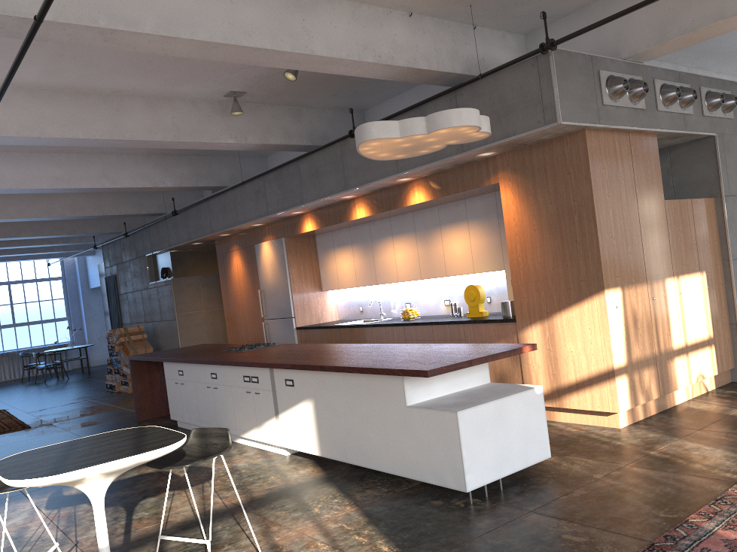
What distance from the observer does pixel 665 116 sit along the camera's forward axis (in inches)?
256

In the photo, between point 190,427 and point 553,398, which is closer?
point 553,398

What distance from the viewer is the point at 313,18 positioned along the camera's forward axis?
5424 millimetres

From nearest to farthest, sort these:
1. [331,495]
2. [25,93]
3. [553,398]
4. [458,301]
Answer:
[331,495] → [553,398] → [25,93] → [458,301]

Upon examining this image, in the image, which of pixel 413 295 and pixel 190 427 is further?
pixel 413 295

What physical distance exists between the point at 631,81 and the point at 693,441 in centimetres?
325

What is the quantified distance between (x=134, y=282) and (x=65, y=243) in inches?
125

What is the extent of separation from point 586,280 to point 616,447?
1494 mm

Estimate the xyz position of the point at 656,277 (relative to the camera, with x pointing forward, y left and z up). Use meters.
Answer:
(6.35, -2.79, -0.02)

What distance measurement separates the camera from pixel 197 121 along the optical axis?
7.88m

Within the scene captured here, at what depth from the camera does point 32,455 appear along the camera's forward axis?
344 cm

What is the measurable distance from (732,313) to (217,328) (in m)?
9.45

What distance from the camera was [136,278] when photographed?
48.1 ft

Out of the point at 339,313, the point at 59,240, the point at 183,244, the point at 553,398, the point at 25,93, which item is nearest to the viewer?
the point at 553,398

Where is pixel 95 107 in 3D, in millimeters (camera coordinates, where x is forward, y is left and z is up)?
(7230, 2896, 1791)

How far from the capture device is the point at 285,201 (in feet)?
30.2

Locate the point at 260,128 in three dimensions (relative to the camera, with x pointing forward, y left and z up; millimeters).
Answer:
(8364, 1334, 1824)

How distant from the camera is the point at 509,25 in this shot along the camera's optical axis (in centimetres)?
665

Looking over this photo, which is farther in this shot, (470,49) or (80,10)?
(470,49)

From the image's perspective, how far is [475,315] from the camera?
25.0ft

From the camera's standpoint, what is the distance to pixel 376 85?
8167mm

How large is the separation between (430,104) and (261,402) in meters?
3.46

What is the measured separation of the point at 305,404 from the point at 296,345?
6.16ft
